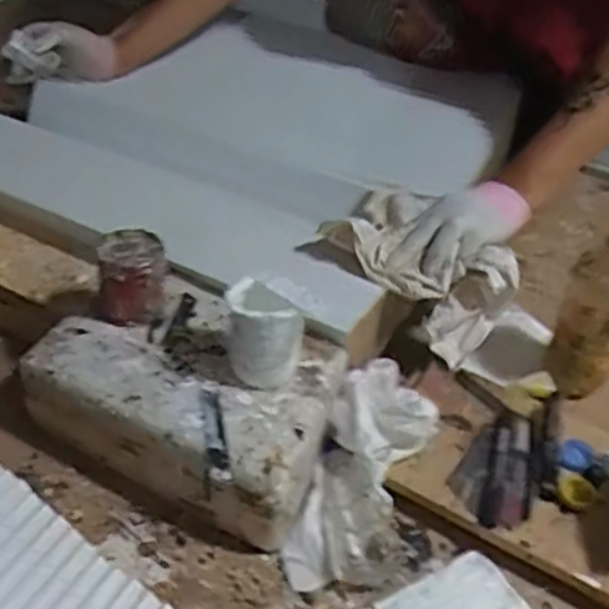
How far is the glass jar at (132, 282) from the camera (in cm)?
74.8
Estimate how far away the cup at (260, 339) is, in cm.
68.4
